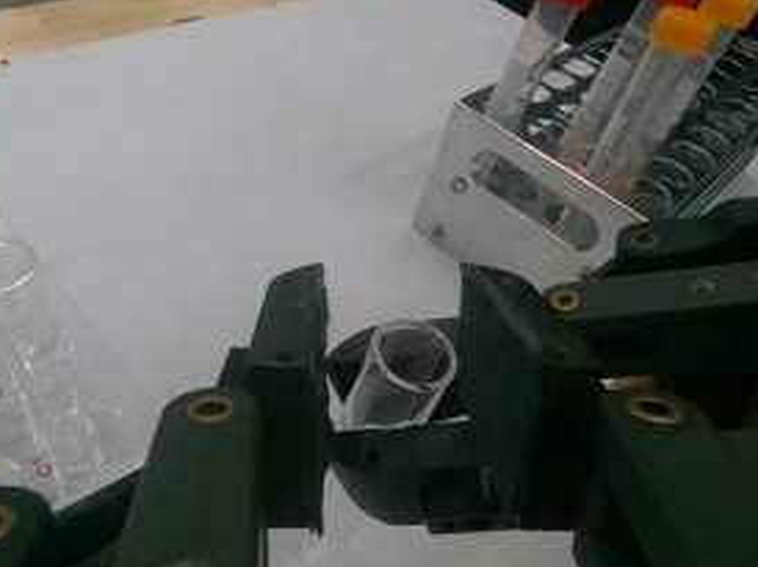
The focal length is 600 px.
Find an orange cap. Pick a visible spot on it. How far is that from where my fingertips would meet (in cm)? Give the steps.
Where the fingertips would meet: at (386, 341), depth ≈ 11.2 cm
Orange cap: at (684, 29), depth ≈ 21.8 cm
Forward = object depth - fingertip depth = 21.8 - 11.2 = 10.6 cm
Right of the fingertips ≈ 12.0 cm
Down from the fingertips ≈ -10.8 cm
Total distance = √(forward² + right² + down²) = √(10.6² + 12.0² + (-10.8)²) = 19.3 cm
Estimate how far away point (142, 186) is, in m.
0.298
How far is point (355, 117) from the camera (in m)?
0.371
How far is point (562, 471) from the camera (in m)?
0.078
